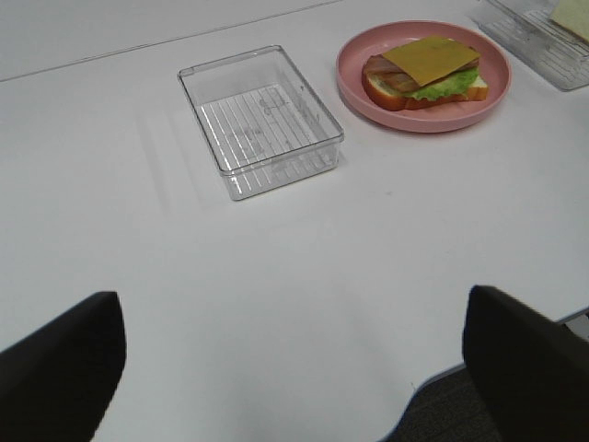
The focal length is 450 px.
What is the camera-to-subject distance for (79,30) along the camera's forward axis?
0.709 metres

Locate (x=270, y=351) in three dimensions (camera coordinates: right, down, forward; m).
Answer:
(-0.018, 0.120, 0.364)

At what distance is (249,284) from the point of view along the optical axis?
0.405 metres

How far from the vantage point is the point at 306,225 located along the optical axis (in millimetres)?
446

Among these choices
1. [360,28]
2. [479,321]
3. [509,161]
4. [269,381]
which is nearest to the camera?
[479,321]

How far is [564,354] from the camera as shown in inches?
3.32

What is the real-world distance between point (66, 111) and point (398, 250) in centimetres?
44.3

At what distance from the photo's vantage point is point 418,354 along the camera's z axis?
358mm

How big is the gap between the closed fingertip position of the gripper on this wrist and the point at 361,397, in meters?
0.251

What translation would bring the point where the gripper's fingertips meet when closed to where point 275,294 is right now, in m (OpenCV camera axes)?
(-0.015, 0.050, 0.276)

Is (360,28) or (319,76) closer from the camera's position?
(319,76)

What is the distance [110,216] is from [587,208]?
47.0cm

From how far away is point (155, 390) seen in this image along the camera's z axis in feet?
1.143

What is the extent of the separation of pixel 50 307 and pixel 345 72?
1.394ft

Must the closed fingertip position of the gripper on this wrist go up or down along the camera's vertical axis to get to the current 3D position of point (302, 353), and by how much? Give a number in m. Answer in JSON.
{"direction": "down", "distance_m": 0.089}

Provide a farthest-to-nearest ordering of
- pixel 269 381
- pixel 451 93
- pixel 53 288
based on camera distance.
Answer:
pixel 451 93 → pixel 53 288 → pixel 269 381

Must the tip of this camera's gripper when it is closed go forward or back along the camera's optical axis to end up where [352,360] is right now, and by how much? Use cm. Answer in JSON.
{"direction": "forward", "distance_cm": 23.6}

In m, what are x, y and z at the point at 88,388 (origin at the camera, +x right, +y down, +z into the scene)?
(-0.045, 0.041, 0.101)

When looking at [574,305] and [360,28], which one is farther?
[360,28]

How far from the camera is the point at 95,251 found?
17.14 inches

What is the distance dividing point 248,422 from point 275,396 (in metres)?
0.026

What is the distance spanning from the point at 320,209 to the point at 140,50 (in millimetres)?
398

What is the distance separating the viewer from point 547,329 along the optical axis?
3.68 inches

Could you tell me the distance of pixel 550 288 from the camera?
39.0 centimetres

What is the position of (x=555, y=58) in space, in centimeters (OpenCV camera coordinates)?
(32.2, -17.5, 56.3)

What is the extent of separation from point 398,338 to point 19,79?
1.957ft
